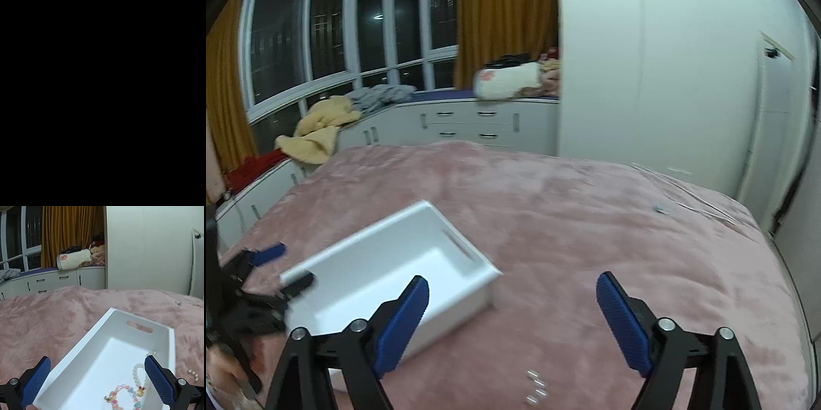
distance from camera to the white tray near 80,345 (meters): 0.20
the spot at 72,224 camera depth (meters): 1.60
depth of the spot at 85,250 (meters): 1.43
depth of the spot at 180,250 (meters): 1.14
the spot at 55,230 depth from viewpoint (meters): 1.55
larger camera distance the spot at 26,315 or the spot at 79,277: spot at 79,277
